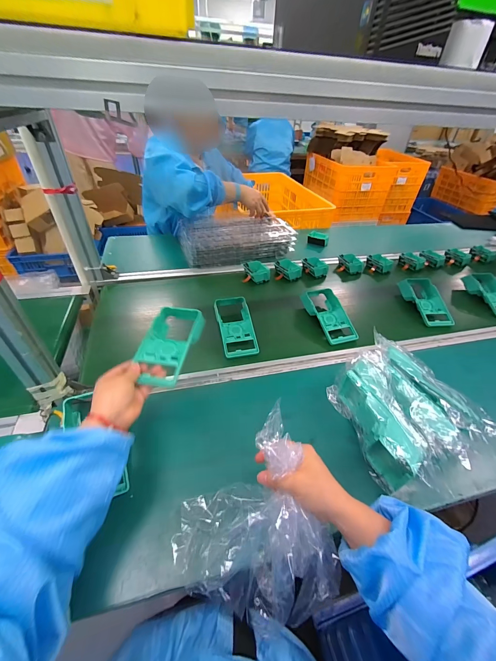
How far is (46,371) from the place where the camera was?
45.8 centimetres

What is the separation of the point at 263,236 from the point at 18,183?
1.974 m

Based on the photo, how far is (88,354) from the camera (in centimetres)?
81.8

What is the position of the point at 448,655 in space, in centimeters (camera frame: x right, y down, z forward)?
(17.9, 29.0, 24.5)

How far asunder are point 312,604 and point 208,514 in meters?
0.160

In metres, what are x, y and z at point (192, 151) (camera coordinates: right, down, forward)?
(-0.230, -0.741, 1.139)

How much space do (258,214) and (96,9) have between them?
2.826ft

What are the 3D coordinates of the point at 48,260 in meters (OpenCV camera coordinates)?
(-1.271, -0.447, 1.749)

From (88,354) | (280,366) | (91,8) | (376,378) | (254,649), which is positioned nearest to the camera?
(91,8)

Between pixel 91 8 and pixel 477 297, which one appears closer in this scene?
pixel 91 8

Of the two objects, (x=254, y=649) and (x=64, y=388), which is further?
(x=64, y=388)

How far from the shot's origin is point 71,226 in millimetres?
740

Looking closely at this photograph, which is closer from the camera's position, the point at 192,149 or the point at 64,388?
the point at 64,388

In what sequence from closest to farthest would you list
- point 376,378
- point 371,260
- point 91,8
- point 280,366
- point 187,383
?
point 91,8
point 376,378
point 187,383
point 280,366
point 371,260

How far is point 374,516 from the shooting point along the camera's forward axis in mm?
317

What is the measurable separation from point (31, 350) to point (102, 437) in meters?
0.211

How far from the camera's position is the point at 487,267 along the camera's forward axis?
1.096 meters

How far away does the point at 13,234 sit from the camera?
5.340 ft

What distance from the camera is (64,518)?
0.283 metres

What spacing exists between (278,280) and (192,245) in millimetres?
301

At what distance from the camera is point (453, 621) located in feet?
0.827

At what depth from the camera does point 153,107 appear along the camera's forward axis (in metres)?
0.974

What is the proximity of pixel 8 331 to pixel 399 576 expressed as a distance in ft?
1.812
